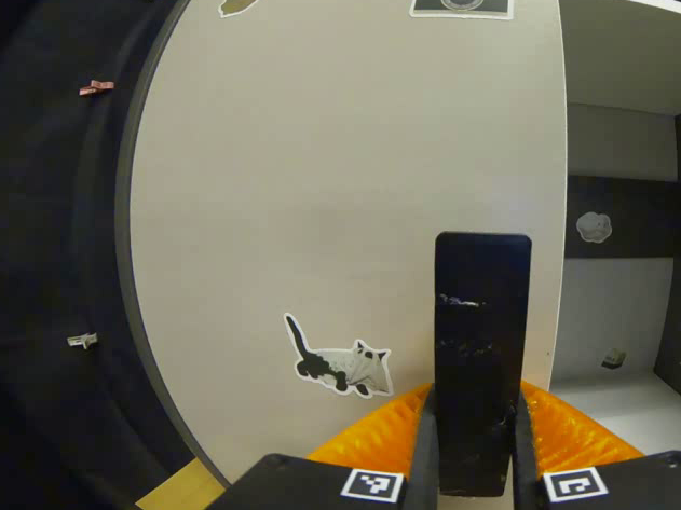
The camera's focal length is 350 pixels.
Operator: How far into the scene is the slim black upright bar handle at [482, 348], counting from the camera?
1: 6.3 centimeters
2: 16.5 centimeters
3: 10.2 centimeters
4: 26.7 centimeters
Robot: 3: 10.2 centimeters
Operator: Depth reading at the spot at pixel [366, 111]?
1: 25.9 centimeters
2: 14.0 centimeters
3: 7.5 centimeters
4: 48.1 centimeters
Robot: 2: 14.0 centimeters
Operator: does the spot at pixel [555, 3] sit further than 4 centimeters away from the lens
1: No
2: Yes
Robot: 2: Yes
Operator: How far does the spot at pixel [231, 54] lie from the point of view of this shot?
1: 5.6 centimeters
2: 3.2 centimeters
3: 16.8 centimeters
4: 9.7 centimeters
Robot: 3: 16.8 centimeters
